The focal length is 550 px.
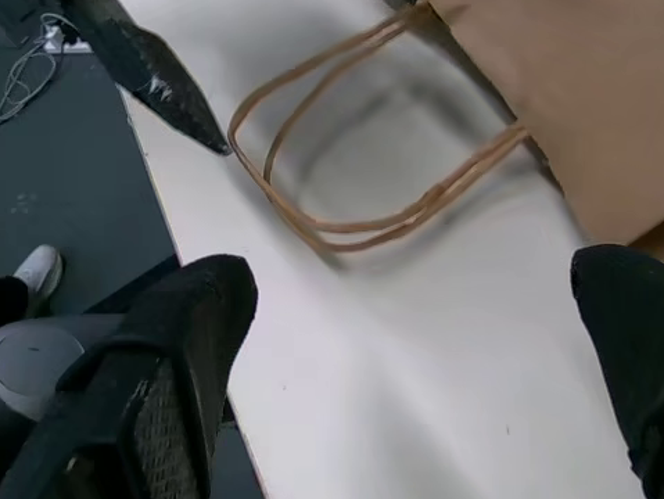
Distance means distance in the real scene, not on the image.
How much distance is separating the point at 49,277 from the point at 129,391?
1256mm

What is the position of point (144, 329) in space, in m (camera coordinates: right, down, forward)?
(-0.024, 0.010, 0.071)

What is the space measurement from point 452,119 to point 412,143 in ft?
0.062

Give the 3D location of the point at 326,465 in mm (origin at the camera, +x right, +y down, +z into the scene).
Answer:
(-2, 69, 177)

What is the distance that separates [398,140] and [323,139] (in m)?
0.035

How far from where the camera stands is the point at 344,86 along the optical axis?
0.249m

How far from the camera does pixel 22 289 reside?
110.5 centimetres

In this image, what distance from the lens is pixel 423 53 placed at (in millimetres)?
239

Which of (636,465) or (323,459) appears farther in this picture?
(323,459)

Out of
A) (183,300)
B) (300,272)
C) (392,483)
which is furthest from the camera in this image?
(300,272)

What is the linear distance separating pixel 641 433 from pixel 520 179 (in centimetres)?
13.4

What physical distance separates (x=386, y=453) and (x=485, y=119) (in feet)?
0.427

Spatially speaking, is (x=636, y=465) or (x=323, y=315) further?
(x=323, y=315)

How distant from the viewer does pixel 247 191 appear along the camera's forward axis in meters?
0.243

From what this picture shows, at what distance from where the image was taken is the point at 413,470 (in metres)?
0.167

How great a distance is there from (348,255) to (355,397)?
2.09 inches

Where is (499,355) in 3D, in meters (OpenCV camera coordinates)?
(0.053, 0.034, 0.173)

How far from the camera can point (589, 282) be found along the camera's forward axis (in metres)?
0.095

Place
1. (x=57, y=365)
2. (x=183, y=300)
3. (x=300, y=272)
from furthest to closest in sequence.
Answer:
1. (x=57, y=365)
2. (x=300, y=272)
3. (x=183, y=300)

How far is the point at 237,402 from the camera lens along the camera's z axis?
20.0cm

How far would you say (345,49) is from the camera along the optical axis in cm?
25.8

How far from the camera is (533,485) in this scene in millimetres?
154
